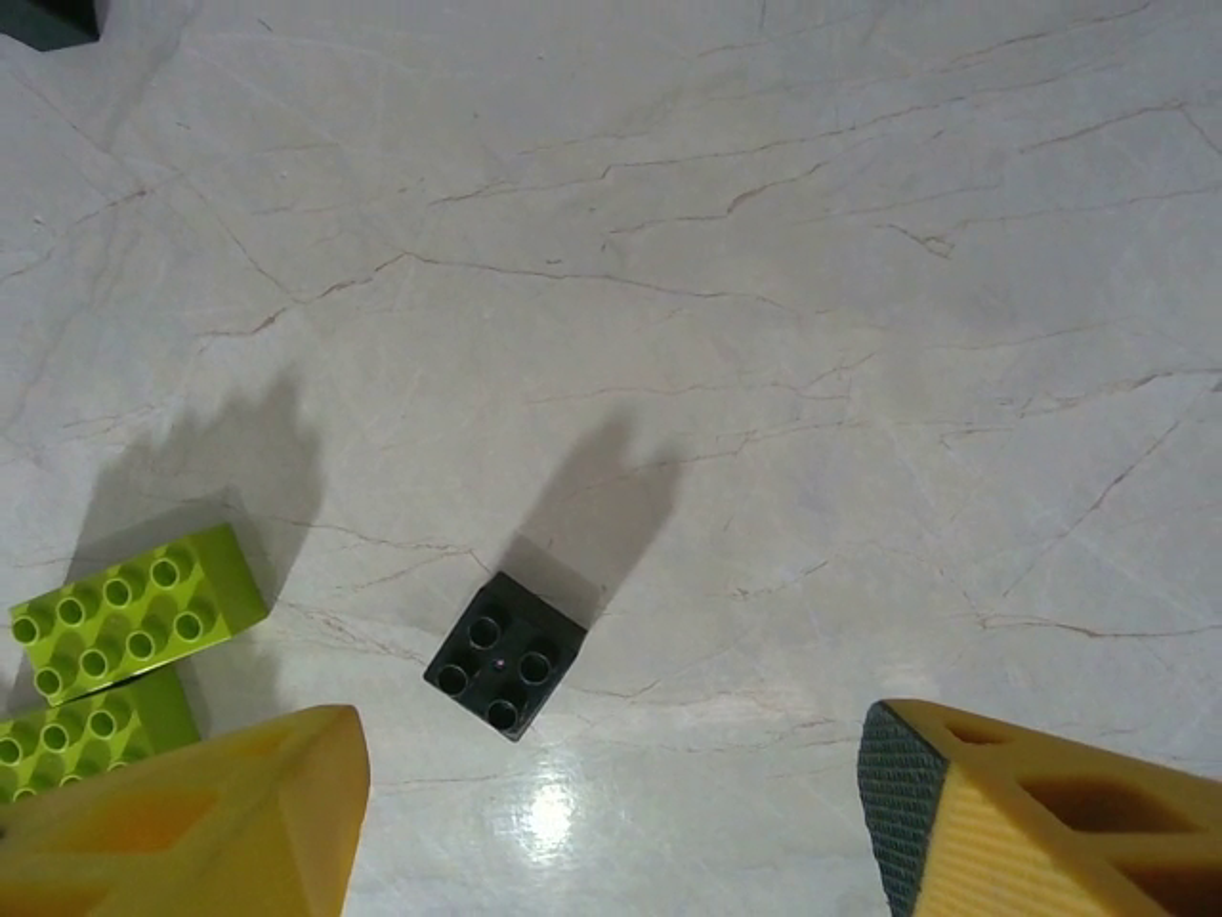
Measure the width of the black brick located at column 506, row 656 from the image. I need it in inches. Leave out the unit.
1.2
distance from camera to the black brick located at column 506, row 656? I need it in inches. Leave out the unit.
7.9
